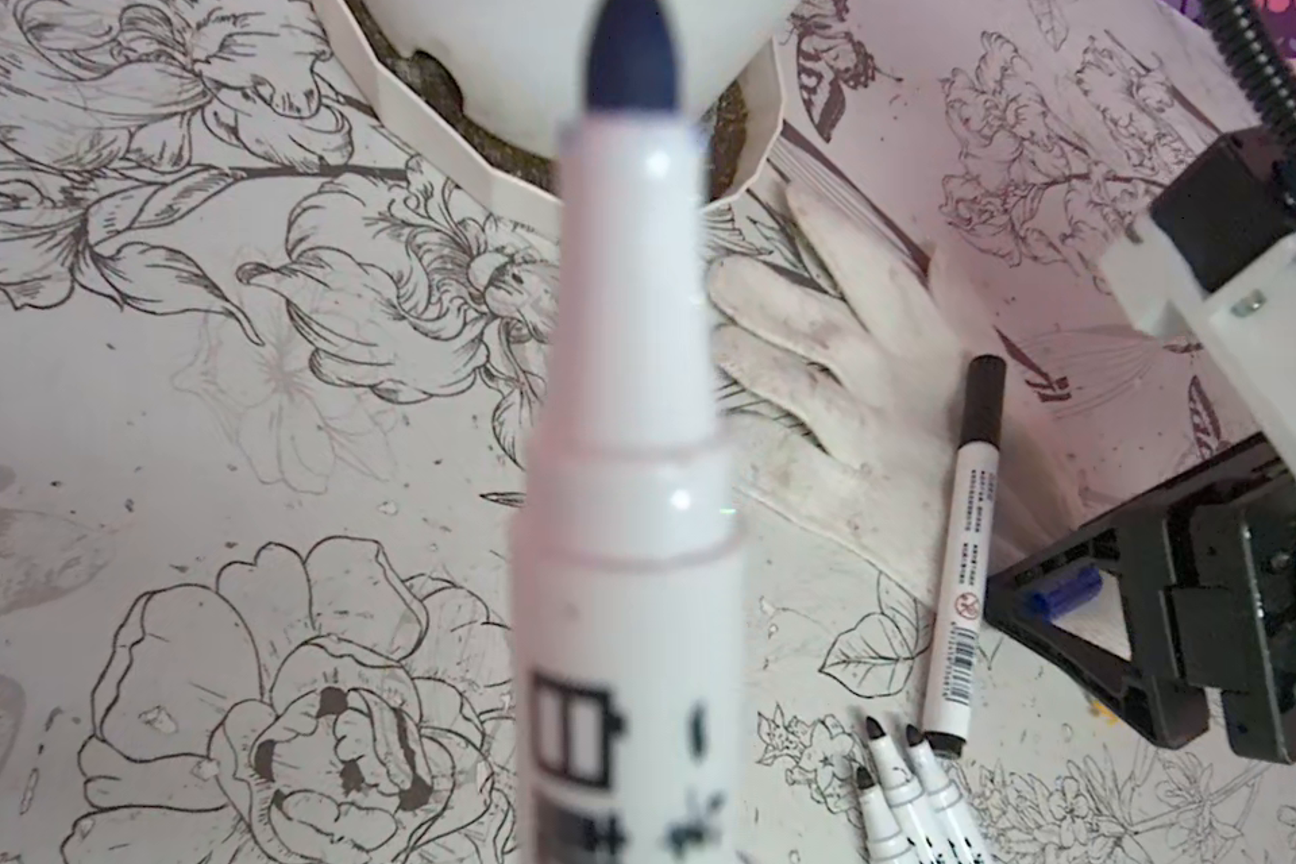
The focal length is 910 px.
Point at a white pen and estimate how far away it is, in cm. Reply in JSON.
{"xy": [627, 531], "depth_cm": 4.7}
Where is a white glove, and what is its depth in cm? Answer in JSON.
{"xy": [860, 367], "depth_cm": 31.9}
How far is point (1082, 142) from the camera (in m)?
0.450
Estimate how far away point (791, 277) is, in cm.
32.8
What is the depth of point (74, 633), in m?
0.196
